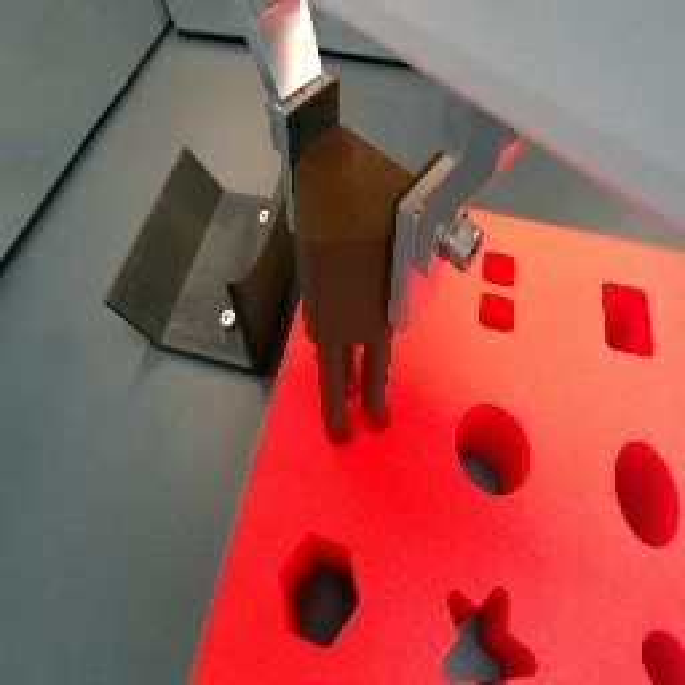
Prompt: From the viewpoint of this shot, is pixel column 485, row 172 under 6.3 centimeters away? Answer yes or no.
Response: no

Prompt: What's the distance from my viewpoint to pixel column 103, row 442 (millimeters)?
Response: 268 millimeters

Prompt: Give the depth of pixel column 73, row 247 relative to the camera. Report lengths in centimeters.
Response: 34.3 centimeters

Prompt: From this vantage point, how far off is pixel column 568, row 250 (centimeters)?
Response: 25.1 centimeters

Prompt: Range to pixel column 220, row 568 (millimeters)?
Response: 233 millimeters

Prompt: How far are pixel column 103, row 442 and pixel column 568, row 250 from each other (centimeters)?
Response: 30.6 centimeters

